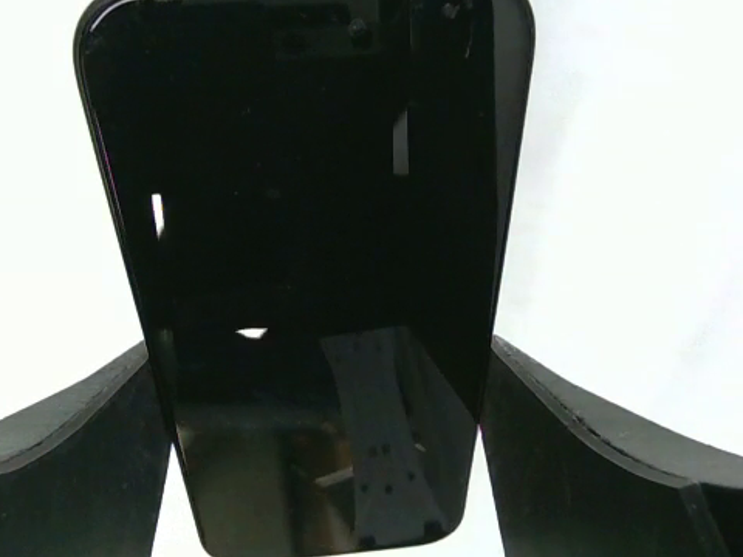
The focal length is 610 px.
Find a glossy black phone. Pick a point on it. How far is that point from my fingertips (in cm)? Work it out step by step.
Where the fingertips would meet: pixel (327, 345), depth ≈ 14.9 cm
Glossy black phone: pixel (305, 132), depth ≈ 9.9 cm
Ahead = object depth − fingertip depth = 9.9 − 14.9 = -5.0 cm
Right of the fingertips ≈ -0.3 cm
Down from the fingertips ≈ -4.1 cm
Straight-line distance = √(ahead² + right² + down²) = √((-5.0)² + (-0.3)² + (-4.1)²) = 6.5 cm
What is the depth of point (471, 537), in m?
0.293
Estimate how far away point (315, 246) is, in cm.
10.8
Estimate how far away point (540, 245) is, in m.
0.260
